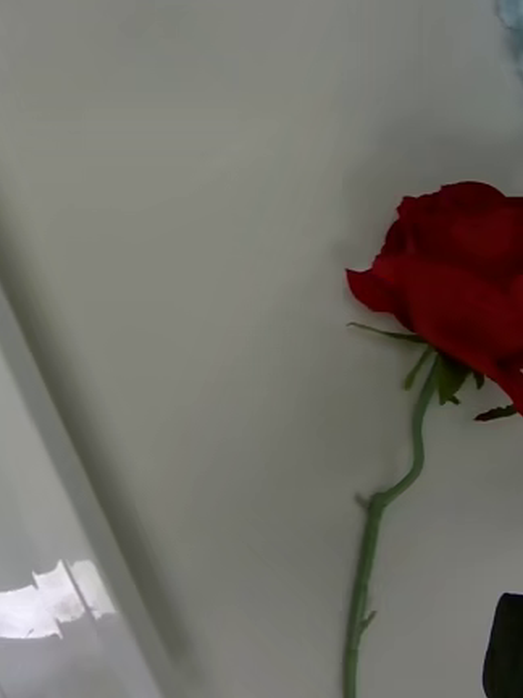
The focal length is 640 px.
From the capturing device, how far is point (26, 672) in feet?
0.883

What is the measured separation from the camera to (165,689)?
10.19 inches

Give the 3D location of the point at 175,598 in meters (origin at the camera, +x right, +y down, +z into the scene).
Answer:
(-0.039, 0.112, 0.290)

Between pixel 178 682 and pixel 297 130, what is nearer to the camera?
pixel 297 130

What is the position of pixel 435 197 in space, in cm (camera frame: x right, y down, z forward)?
(6.5, -5.7, 24.0)

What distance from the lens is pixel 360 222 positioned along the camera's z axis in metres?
0.269

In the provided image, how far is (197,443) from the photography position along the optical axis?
0.905 feet

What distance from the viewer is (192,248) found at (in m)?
0.256

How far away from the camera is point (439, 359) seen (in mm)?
291

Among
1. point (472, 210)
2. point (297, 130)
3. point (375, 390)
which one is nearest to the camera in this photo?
point (472, 210)

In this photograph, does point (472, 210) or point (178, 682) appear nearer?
point (472, 210)

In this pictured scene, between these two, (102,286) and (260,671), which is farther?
(260,671)

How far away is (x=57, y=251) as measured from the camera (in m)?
0.244

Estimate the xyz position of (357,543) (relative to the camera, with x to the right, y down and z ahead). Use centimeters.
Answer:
(4.4, 9.0, 30.5)

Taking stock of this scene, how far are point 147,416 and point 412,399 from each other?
119mm

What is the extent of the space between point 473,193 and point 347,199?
0.166ft

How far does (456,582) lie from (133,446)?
172 mm

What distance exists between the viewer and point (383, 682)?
0.326 meters

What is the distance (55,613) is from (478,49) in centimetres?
29.6

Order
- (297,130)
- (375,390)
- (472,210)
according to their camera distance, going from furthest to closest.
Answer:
(375,390) > (297,130) > (472,210)

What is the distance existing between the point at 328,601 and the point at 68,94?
252mm

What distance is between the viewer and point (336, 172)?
0.860 feet

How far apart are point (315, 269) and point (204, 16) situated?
0.111 meters
